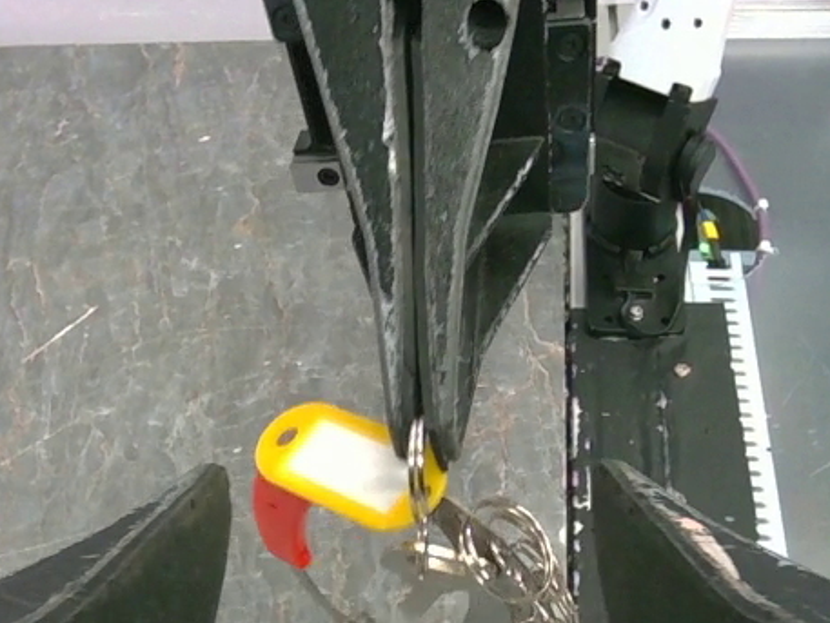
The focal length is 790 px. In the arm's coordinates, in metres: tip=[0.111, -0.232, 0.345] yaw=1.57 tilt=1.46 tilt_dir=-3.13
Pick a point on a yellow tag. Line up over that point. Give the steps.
Yellow tag: at (327, 458)
Where the gripper would land: (409, 484)
Error right in the image ≈ -0.018 m
Error up in the image ≈ 0.010 m
Image right, in the arm's axes = (cos(yaw), sin(yaw)) = (cos(1.57), sin(1.57)) = (0.001, 1.000)
Image up, in the arm's axes = (-sin(yaw), cos(yaw)) = (-1.000, 0.001)
Move = error right * image right + error up * image up = -0.018 * (0.001, 1.000) + 0.010 * (-1.000, 0.001) = (-0.010, -0.018) m
New position = tip + move = (0.111, -0.232) + (-0.010, -0.018) = (0.101, -0.250) m
Distance to move = sqrt((-0.010)^2 + (-0.018)^2) = 0.021 m
Already lined up (within 0.02 m)? 0.021 >= 0.02, so no
